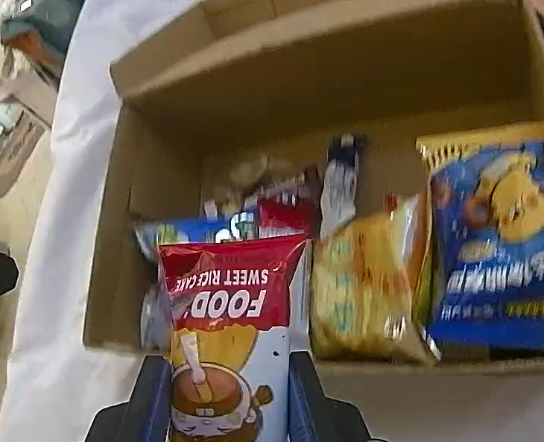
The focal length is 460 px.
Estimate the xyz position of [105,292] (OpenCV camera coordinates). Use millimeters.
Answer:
(-109, 47, 286)

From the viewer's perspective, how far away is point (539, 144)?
0.196 m

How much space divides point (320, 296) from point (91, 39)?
0.500 metres

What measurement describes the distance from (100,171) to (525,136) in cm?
44.9

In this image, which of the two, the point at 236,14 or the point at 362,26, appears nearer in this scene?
the point at 362,26

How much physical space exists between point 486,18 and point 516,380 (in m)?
0.197

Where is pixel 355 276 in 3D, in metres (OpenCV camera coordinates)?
(0.047, 0.031, 0.257)

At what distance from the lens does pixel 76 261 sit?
1.555 ft

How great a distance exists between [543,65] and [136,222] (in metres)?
0.277

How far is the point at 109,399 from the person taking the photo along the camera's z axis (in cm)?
34.6

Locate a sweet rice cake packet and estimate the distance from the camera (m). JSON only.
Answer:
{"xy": [227, 352], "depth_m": 0.108}

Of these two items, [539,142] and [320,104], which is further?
[320,104]

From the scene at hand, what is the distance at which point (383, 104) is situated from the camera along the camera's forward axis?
0.310m

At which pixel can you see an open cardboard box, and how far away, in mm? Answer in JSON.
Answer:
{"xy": [320, 54], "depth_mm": 267}

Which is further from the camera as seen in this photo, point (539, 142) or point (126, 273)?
point (126, 273)

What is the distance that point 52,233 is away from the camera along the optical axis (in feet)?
1.584

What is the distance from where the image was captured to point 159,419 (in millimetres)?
93

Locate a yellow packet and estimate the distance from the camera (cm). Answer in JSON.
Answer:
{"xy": [369, 293], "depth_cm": 24.7}

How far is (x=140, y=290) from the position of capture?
313mm

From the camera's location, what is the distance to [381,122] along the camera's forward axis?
32.8 cm
